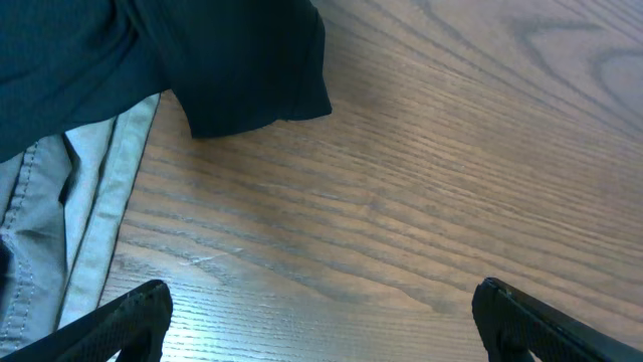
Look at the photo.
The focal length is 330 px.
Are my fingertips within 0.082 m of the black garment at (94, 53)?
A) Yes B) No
B) No

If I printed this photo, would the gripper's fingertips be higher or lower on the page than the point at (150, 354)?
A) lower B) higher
B) higher

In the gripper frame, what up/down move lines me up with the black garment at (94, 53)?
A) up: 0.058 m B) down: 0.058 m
A) up: 0.058 m

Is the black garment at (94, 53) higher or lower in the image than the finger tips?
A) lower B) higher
B) higher

